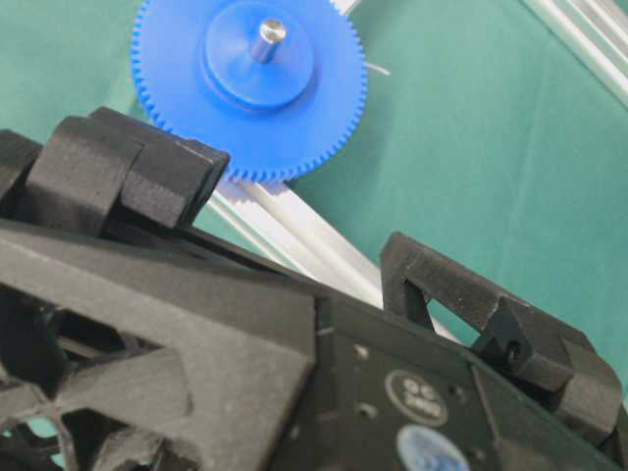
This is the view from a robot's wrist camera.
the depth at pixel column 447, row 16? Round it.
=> Approx. 38 centimetres.
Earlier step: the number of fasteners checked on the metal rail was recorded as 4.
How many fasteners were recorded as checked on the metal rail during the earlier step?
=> The earlier step recorded 4 fasteners as checked.
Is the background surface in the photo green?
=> Yes, it is green.
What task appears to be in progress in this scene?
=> Handling or assembling a gear.
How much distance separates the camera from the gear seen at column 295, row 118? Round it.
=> Approx. 32 centimetres.
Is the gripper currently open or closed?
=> It appears open.
